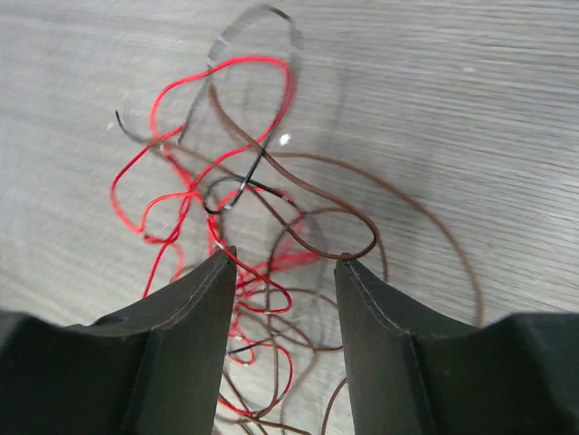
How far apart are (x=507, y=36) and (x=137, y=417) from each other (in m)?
0.162

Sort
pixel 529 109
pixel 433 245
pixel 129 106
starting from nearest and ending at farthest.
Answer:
pixel 529 109, pixel 433 245, pixel 129 106

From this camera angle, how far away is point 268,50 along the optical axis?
16.4 cm

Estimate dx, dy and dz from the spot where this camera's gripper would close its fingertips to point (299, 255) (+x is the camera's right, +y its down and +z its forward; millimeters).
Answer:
(7, 1, 28)

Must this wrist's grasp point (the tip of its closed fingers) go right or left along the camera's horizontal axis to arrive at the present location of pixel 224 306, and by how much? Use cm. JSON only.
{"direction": "left", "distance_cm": 2.1}

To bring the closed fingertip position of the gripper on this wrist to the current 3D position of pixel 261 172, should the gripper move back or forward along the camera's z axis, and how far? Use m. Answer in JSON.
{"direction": "forward", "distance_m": 0.028}

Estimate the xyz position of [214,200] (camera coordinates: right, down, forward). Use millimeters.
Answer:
(-41, -9, 191)

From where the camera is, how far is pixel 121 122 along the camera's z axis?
0.206 metres

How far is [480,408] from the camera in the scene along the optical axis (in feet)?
0.143

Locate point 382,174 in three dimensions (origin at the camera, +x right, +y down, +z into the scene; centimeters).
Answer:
(4.0, -1.9, 15.5)

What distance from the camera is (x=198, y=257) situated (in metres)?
0.203

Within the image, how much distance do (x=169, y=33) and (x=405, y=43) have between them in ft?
0.393

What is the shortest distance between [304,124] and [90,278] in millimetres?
185

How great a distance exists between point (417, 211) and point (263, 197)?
0.074 metres

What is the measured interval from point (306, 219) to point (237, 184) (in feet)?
0.135

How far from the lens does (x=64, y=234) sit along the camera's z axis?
24.4 centimetres

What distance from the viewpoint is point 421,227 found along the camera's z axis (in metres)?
0.153

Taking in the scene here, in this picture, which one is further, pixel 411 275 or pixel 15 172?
pixel 15 172

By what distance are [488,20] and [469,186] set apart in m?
0.062

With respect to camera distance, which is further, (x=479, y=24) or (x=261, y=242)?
(x=261, y=242)

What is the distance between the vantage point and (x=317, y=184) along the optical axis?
6.59 inches

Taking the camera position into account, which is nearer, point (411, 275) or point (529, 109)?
point (529, 109)

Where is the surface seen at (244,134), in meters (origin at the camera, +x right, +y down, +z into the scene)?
(-0.023, -0.041, 0.177)

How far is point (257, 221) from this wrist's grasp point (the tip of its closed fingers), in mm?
40

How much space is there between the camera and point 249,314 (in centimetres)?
19.6

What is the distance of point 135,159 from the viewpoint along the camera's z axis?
8.17 inches

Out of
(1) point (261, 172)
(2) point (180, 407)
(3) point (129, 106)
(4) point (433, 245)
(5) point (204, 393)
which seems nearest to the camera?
(2) point (180, 407)
